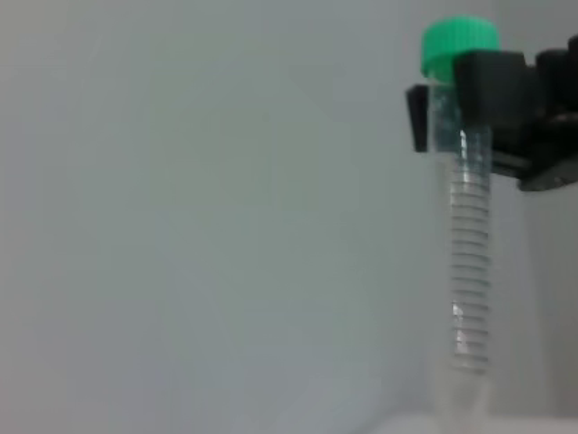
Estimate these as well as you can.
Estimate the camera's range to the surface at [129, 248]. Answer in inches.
18.4 in
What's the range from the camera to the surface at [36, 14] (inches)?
17.1 in
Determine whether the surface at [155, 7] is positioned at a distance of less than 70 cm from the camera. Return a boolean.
True
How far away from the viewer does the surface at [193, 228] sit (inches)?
19.7 in
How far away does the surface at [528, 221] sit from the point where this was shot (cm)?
81.4 cm
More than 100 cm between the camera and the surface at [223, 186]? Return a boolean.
False
